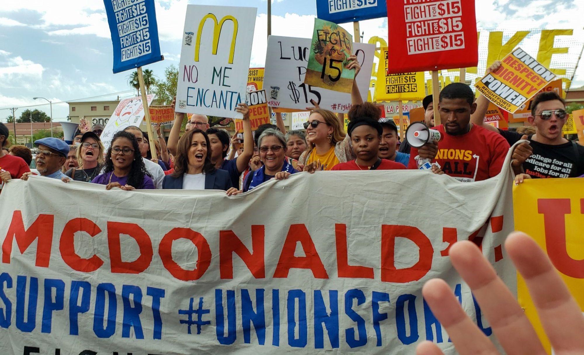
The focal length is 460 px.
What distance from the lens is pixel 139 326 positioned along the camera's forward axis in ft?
10.1

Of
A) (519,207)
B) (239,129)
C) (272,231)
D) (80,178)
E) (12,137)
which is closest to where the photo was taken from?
(519,207)

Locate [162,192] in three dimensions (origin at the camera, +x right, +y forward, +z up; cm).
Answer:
(-92, 332, -11)

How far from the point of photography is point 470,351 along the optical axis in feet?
2.72

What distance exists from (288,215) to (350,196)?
434 millimetres

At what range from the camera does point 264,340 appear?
114 inches

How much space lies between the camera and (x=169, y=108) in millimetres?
9844

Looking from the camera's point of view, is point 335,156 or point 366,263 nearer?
point 366,263

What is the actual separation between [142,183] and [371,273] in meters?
1.96

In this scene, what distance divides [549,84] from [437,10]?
4.51 metres

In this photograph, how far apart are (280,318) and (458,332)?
222 cm

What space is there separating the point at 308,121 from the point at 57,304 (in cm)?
251

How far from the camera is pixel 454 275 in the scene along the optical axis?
2764 millimetres

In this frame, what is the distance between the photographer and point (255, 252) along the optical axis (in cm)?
308

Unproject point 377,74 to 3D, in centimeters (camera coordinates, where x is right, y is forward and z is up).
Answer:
(172, 941, 209)

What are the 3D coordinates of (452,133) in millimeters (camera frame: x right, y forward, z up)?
(1097, 3184, 299)

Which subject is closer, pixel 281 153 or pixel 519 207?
pixel 519 207

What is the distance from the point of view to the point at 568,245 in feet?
8.16

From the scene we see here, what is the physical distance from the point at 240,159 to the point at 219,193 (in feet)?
3.59

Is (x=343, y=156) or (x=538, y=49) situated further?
(x=538, y=49)

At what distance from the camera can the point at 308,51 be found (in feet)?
17.5

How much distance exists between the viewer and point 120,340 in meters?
3.04

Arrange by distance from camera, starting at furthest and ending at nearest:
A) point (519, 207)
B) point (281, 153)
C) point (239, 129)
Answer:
point (239, 129) → point (281, 153) → point (519, 207)
